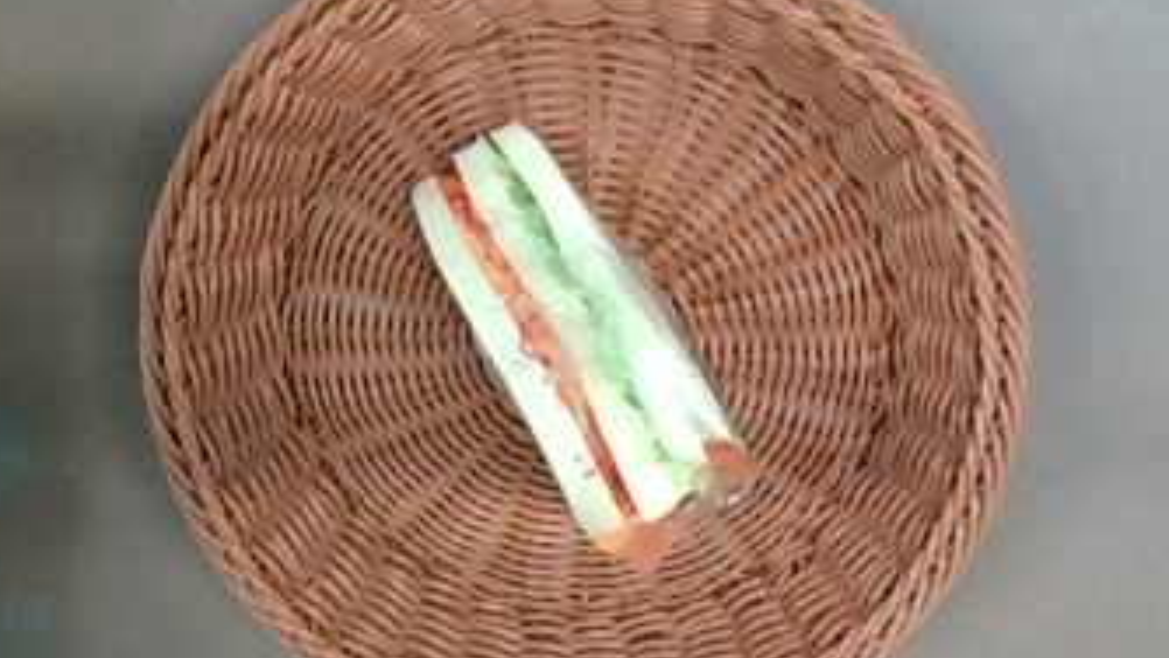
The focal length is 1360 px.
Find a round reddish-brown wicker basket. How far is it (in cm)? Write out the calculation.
Location: (278, 526)
Endpoints: (141, 334), (1030, 334)
Size in pixels = 1030 - 141 = 889 px
Real size ≈ 29.2 cm
Distance = focal length × real size / size in pixels = 1360 × 29.2 / 889 = 44.7 cm
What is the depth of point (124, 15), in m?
0.482
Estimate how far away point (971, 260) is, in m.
0.425
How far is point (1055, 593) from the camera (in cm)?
51.7
